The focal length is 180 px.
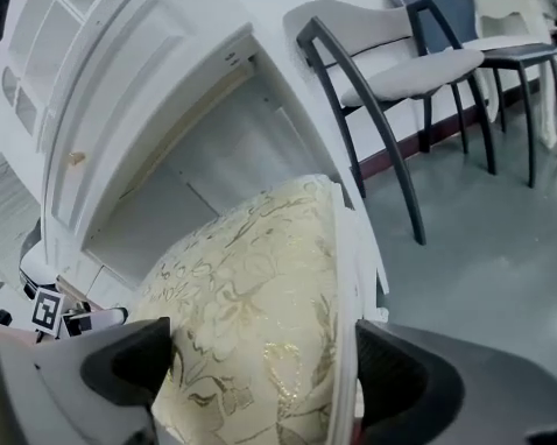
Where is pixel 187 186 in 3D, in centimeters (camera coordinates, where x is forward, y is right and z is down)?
(83.1, -46.6, -19.0)

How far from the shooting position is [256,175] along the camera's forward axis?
33.06 inches

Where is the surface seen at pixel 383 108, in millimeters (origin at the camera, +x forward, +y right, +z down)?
(326, 232, -249)

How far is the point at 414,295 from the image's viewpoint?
0.383 metres

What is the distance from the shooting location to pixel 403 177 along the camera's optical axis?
393 millimetres

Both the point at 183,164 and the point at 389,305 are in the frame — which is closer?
the point at 389,305

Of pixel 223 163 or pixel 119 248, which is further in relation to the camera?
pixel 223 163

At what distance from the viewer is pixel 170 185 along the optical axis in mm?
729

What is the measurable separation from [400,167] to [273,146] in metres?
0.529

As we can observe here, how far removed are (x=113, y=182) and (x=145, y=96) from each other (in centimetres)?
16.4

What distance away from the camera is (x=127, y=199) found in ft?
1.644

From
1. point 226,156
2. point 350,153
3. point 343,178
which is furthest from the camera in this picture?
point 226,156

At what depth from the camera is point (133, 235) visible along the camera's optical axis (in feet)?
1.543

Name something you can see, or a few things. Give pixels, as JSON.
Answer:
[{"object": "dark-framed chair", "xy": [397, 70]}]

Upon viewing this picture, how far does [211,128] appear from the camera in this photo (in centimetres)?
68.8

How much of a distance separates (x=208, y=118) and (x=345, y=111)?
1.759 ft

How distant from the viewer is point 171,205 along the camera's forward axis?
2.246 feet

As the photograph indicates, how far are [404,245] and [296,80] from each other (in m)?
0.550
